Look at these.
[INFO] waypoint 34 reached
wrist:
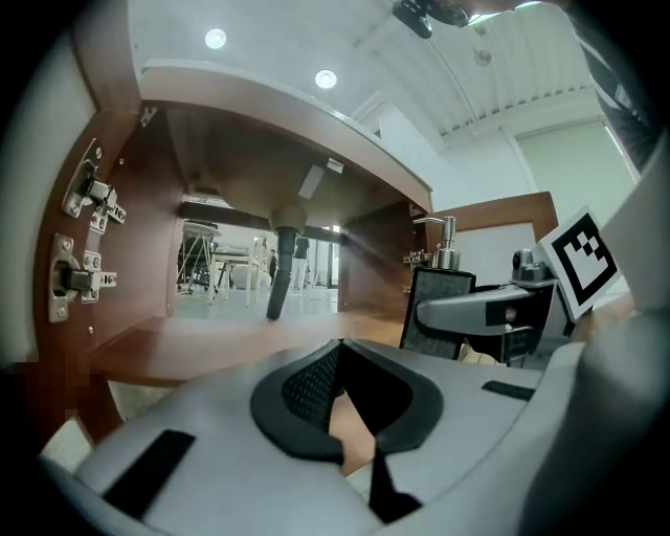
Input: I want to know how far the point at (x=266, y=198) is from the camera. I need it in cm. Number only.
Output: 27.0
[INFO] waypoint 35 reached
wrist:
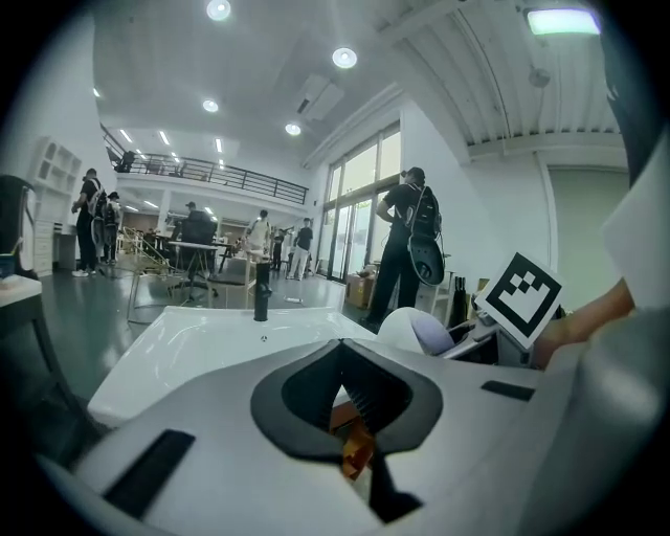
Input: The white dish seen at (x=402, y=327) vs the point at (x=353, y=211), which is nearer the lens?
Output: white dish seen at (x=402, y=327)
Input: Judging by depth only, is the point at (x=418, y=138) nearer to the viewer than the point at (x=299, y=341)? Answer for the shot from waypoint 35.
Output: No
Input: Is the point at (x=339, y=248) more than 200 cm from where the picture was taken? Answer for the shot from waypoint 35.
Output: Yes
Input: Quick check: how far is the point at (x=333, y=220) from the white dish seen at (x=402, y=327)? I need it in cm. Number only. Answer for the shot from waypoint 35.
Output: 507.9
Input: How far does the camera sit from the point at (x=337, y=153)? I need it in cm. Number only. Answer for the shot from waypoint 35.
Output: 489.9
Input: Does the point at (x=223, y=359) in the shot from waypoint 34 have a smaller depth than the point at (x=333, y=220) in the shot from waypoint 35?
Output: Yes
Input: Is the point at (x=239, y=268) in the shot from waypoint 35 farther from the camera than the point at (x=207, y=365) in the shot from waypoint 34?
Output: Yes
